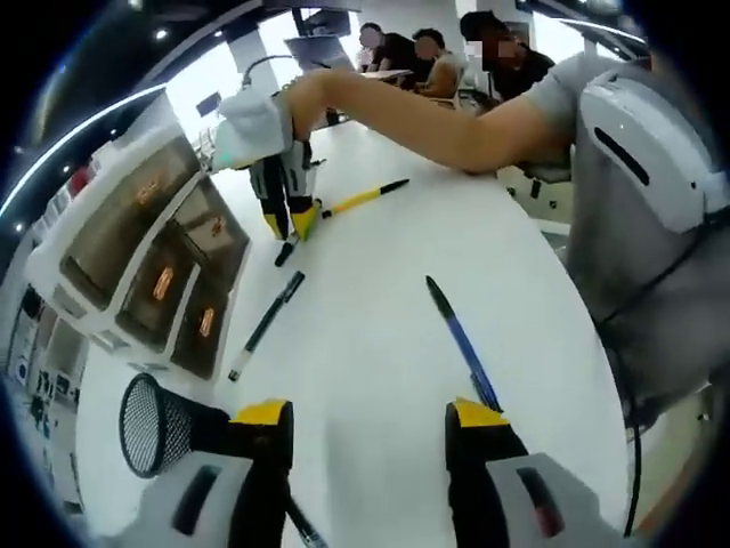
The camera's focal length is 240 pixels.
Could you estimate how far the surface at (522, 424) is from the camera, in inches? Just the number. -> 5.4
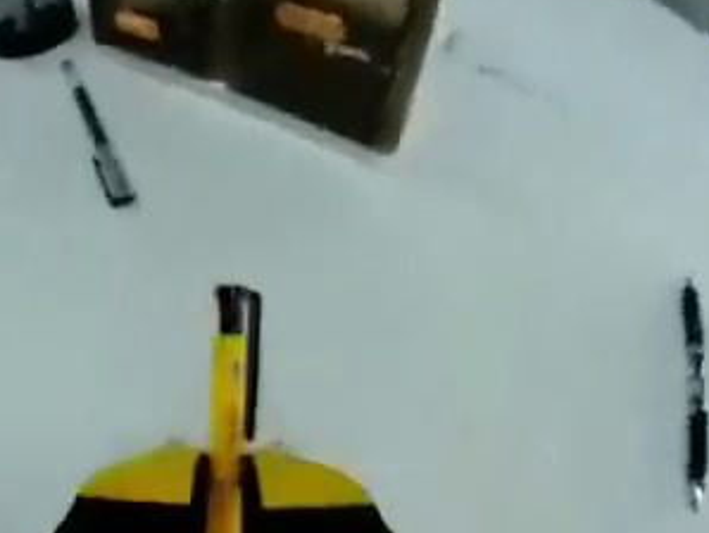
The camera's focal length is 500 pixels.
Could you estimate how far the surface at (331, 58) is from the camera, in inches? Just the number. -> 10.2
